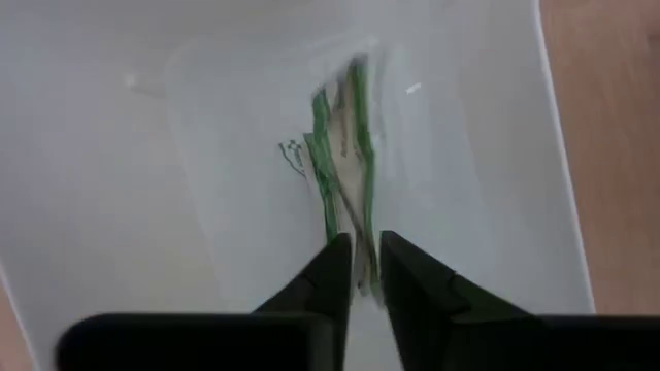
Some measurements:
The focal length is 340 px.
1. Determine the distance from the green-edged strip at pixel (x=347, y=170) to the surface at (x=372, y=251).
0.037 m.
2. For the log: distance between the surface at (x=632, y=91) and the surface at (x=432, y=88)?
0.078 m.
3. In this picture, how far from the camera is the green-edged strip at pixel (x=347, y=170)?
0.140 m.
4. The surface at (x=362, y=143) is how far from the surface at (x=284, y=74)?
0.044 m.
5. How far off is the surface at (x=372, y=251) from whoever took this picture?
0.143 m.
6. What is the depth value of the surface at (x=362, y=143)?
0.139 m.
7. how far away is the surface at (x=432, y=88) from the camera in this shot
0.135 m.
